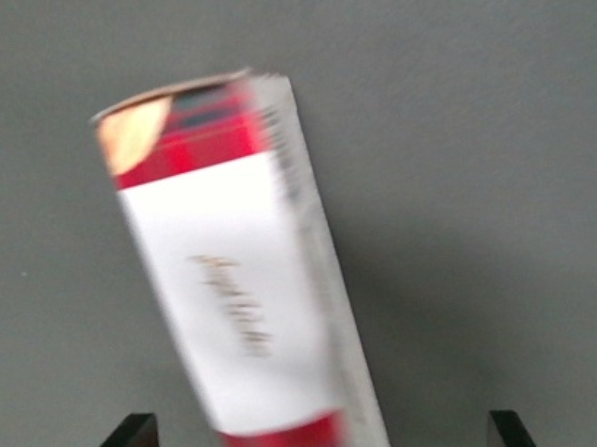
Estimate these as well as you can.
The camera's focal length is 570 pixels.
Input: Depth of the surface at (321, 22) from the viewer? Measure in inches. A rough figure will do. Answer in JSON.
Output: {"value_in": 7}
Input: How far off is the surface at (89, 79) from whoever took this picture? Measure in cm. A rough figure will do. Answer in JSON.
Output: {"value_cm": 21}
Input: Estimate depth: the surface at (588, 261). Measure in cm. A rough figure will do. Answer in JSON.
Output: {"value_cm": 19}
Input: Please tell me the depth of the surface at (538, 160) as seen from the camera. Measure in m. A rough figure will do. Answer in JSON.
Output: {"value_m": 0.18}
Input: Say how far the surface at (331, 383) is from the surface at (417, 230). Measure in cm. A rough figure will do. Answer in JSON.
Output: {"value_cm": 7}
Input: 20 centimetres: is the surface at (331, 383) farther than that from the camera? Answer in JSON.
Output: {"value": false}
